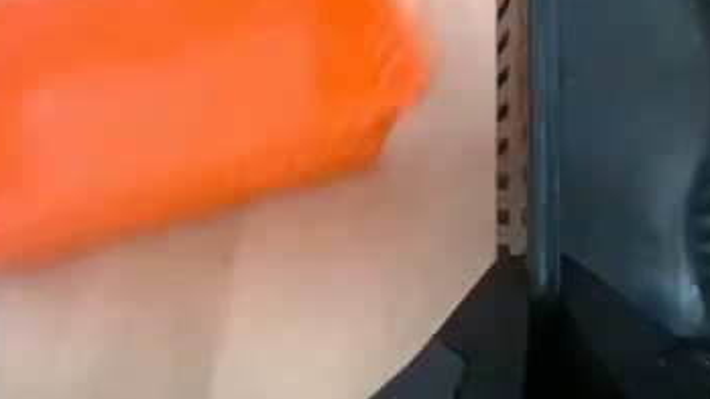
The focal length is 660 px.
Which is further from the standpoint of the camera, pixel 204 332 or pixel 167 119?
pixel 167 119

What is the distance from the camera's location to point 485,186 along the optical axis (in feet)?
0.68

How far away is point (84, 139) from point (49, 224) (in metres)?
0.05

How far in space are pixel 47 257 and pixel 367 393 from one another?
0.10 meters

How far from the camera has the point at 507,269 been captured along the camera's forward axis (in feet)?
0.31

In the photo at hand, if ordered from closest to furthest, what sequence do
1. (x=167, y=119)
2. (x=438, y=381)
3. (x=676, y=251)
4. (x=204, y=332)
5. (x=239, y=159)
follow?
(x=438, y=381) → (x=676, y=251) → (x=239, y=159) → (x=204, y=332) → (x=167, y=119)

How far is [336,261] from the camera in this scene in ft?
0.67

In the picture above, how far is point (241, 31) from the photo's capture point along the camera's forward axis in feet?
0.77

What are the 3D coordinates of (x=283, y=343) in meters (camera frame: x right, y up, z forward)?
(-0.019, -0.041, 0.199)

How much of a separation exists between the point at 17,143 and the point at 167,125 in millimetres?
47

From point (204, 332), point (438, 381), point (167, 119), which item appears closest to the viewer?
point (438, 381)

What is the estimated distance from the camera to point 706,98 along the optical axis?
0.493 ft

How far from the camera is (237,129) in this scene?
0.22m

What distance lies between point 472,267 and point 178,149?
0.331ft

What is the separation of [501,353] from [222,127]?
0.553 feet

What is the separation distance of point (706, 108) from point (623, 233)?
0.125ft

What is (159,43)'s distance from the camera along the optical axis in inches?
9.28

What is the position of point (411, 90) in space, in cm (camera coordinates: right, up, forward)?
(1.4, 2.6, 15.9)

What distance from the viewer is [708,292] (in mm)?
147

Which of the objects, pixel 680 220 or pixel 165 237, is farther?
pixel 165 237

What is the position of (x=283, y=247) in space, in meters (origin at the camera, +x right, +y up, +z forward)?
(-0.020, -0.014, 0.209)

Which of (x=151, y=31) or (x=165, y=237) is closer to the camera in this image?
(x=165, y=237)

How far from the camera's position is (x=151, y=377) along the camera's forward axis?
20.1cm
